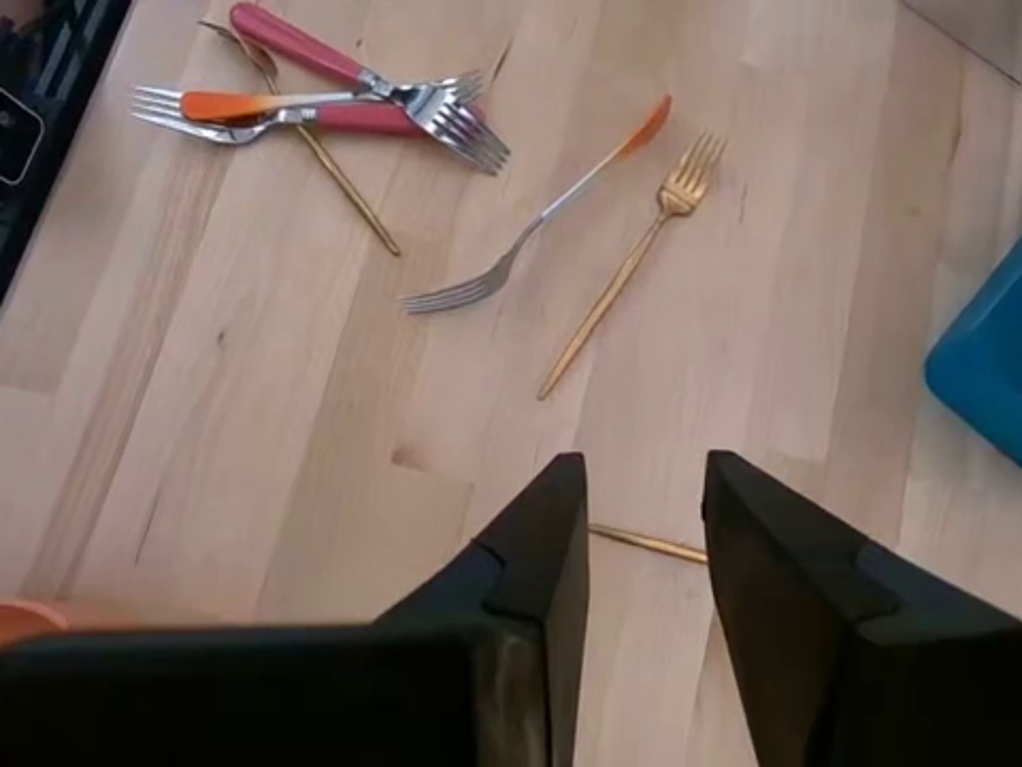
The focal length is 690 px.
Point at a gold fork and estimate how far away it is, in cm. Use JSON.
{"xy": [684, 190], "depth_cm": 41.3}
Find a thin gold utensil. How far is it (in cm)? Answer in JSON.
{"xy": [258, 54], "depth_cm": 42.1}
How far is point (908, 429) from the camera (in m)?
0.392
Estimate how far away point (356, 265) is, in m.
0.397
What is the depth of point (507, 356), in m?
0.390
